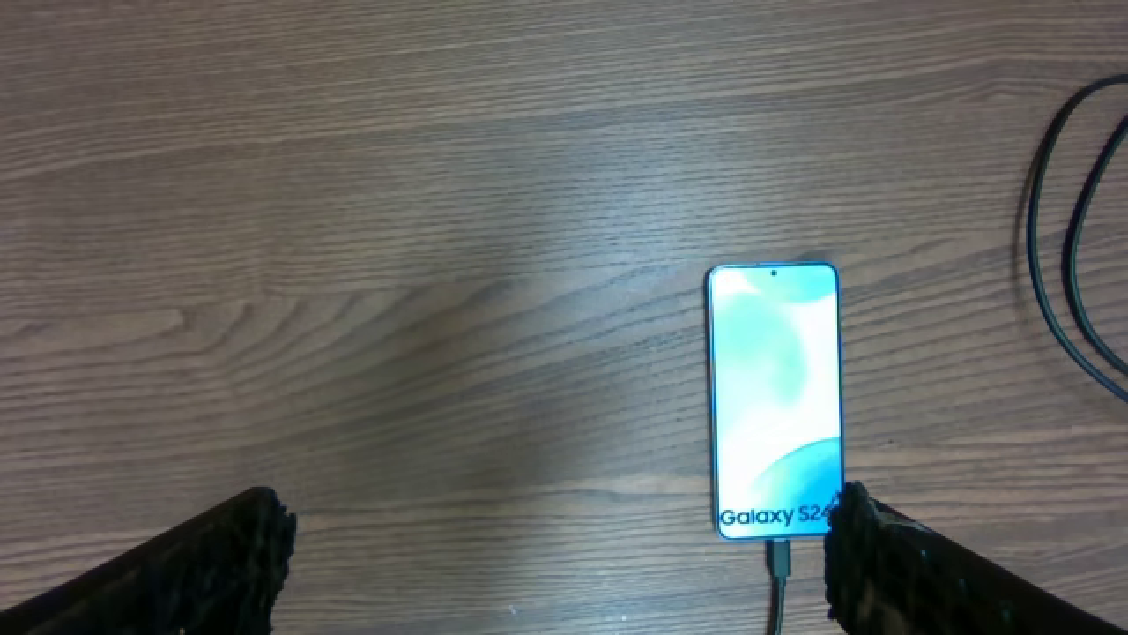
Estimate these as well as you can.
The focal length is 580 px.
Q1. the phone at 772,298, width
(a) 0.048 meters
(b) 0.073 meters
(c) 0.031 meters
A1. b

